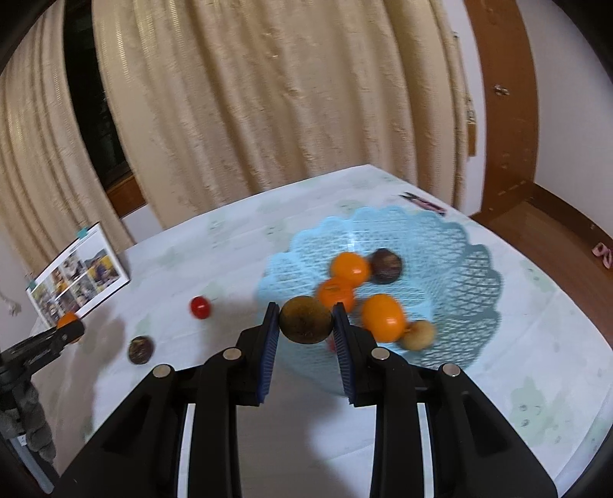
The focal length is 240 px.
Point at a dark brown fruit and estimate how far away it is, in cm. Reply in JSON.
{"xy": [141, 349], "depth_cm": 21.8}
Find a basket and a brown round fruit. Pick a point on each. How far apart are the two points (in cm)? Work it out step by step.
Basket: at (460, 291), depth ≈ 18.3 cm
Brown round fruit: at (305, 320), depth ≈ 10.9 cm
Offset in the image plane ≈ 14.5 cm
Depth offset = 18.3 − 10.9 = 7.4 cm
Distance = √(offset in the image plane² + depth offset²) = √(14.5² + 7.4²) = 16.3 cm
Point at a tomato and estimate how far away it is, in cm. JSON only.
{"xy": [200, 307], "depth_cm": 25.7}
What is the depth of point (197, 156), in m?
0.538
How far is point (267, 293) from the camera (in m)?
0.209
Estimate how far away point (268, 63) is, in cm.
49.9
